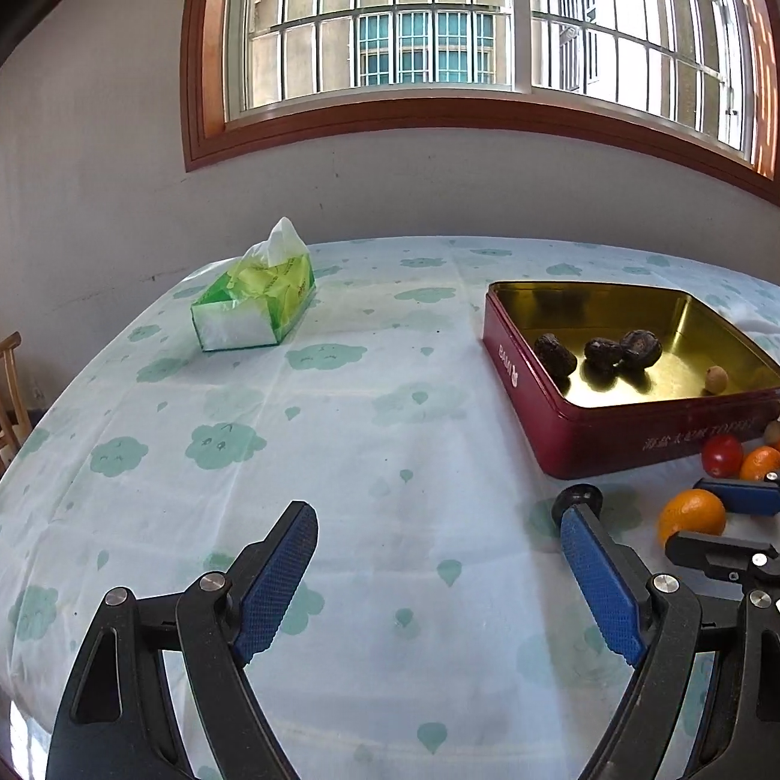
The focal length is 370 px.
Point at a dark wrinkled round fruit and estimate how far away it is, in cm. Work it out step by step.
Location: (554, 356)
Opposite edges: (536, 339), (571, 374)
Size in the image = √((571 - 536)² + (374 - 339)²) = 49 px
Real size ≈ 3.7 cm
Depth = focal length × real size / size in the image = 370 × 3.7 / 49 = 27.9 cm
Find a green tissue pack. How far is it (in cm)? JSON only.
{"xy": [254, 304], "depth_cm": 29.8}
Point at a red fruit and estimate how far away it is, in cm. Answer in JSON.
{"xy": [721, 456], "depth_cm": 18.2}
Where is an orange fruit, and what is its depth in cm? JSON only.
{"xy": [698, 510], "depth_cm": 14.2}
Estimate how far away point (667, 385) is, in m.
0.273
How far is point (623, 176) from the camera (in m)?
0.614
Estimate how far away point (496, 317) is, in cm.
27.0
